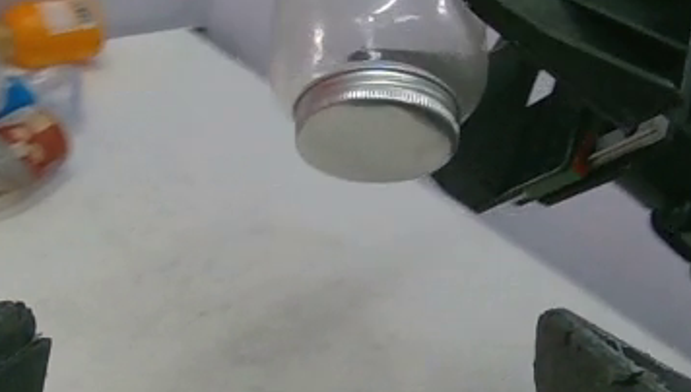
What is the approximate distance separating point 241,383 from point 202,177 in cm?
25.0

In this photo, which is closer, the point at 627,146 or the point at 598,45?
the point at 598,45

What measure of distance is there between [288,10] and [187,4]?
784 millimetres

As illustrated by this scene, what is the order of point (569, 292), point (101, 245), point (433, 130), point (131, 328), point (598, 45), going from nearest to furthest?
point (433, 130)
point (598, 45)
point (131, 328)
point (101, 245)
point (569, 292)

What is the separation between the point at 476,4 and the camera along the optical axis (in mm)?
270

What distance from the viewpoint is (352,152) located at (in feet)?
0.89

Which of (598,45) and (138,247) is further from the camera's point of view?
(138,247)

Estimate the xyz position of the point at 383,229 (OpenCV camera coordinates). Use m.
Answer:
(0.034, 0.032, 0.784)

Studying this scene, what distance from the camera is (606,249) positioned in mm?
843

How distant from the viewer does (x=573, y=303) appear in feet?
2.58

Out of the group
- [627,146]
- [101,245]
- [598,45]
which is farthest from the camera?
[101,245]

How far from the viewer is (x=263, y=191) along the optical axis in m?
0.77

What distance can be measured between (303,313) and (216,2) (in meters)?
0.54

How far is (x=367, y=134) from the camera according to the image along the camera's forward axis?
0.26 metres

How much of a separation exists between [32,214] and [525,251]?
0.47 m

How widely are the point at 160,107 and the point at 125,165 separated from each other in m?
0.12

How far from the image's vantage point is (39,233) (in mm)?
620

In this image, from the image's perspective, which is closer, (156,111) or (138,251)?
(138,251)

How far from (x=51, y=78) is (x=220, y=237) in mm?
203

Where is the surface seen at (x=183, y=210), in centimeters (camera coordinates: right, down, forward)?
(-13.8, 1.3, 70.7)

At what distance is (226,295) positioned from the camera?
63.3cm

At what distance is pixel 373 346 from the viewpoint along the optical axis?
0.64 m

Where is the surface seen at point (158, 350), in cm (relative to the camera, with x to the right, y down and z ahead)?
(-12.7, 10.5, 56.2)
